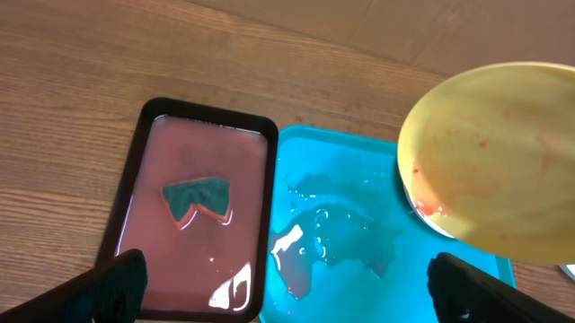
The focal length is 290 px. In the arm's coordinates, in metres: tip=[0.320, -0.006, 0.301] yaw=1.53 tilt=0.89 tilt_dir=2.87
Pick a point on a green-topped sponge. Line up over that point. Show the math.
Green-topped sponge: at (196, 196)
Spot straight below the gripper: (221, 279)
Gap right in the image ≈ -0.042 m
Gap up in the image ≈ 0.104 m
Image right, in the arm's axes = (cos(yaw), sin(yaw)) = (cos(1.53), sin(1.53)) = (0.041, 0.999)
Image up, in the arm's axes = (-sin(yaw), cos(yaw)) = (-0.999, 0.041)
Move = gap right · image right + gap up · image up = -0.042 · (0.041, 0.999) + 0.104 · (-0.999, 0.041) = (-0.106, -0.038) m
New position = tip + move = (0.320, -0.006) + (-0.106, -0.038) = (0.214, -0.044) m
Distance to move = √((-0.106)² + (-0.038)²) = 0.113 m
Lined up to begin with (within 0.02 m)? 0.113 ≥ 0.02, so no
